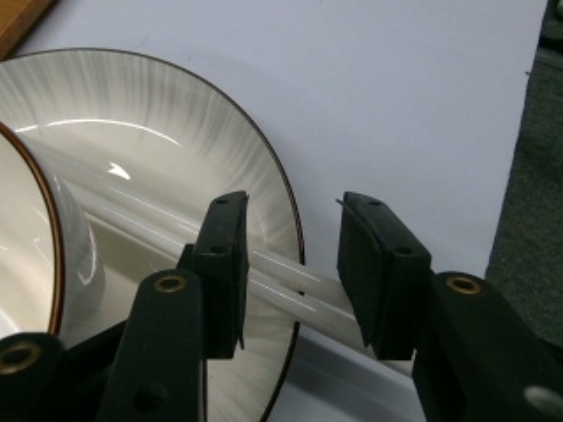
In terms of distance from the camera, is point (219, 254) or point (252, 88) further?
point (252, 88)

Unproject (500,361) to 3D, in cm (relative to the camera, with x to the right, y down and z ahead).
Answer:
(3.1, 2.1, 5.6)

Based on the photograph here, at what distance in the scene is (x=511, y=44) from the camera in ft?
0.655

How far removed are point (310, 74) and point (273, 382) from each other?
0.141 meters

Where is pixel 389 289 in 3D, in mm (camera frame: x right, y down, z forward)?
(22, 16, 78)

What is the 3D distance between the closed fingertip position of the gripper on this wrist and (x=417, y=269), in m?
0.043

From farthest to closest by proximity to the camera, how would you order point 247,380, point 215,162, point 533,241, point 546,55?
1. point 546,55
2. point 533,241
3. point 215,162
4. point 247,380

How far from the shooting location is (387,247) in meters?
0.079

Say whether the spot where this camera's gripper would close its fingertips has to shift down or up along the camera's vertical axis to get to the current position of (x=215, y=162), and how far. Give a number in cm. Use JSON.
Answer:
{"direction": "up", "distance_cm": 2.8}

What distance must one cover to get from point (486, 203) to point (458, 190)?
1.3 cm

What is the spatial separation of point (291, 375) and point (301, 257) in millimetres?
58

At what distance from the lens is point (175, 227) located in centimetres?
12.4

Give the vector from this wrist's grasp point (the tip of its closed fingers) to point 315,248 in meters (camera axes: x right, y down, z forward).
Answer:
(0.011, 0.007, 0.046)

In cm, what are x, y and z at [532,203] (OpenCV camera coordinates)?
(56.3, -1.8, 88.8)

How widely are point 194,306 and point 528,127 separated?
3.621ft

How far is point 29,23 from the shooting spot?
188 millimetres

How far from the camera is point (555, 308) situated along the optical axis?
80.8 centimetres

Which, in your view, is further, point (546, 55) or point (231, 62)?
point (546, 55)

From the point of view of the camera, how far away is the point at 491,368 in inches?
2.14

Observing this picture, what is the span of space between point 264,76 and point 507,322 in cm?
15.6

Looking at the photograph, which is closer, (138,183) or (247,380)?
(247,380)

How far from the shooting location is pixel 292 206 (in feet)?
0.420

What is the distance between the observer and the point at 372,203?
0.329ft

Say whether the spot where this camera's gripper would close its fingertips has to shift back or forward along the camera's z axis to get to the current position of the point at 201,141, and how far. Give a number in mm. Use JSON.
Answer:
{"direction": "forward", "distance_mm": 40}

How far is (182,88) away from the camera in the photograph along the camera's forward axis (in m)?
0.151

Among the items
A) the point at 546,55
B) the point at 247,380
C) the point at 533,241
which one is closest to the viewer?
the point at 247,380

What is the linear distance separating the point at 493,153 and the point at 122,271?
0.168 meters
